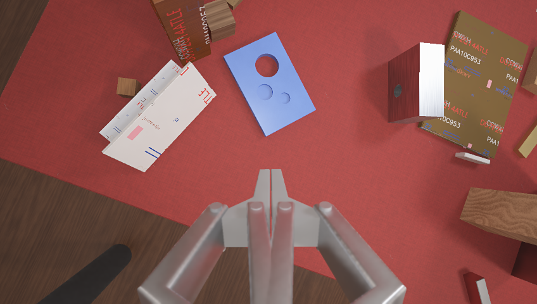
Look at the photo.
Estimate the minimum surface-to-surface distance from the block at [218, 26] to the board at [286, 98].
about 2.5 cm
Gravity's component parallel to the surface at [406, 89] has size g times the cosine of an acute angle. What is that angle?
about 0 degrees
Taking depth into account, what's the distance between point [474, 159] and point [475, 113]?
about 8.0 cm
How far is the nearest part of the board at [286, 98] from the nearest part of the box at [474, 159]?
about 26.4 cm
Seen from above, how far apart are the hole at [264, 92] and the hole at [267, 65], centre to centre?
about 4.1 cm
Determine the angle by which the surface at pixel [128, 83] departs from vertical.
about 90 degrees
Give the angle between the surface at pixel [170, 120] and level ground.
about 57 degrees
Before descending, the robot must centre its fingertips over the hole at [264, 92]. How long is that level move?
about 11.7 cm
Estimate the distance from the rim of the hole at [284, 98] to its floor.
about 0.4 cm
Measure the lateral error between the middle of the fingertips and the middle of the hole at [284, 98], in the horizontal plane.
about 12.3 cm
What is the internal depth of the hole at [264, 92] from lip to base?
about 0.4 cm
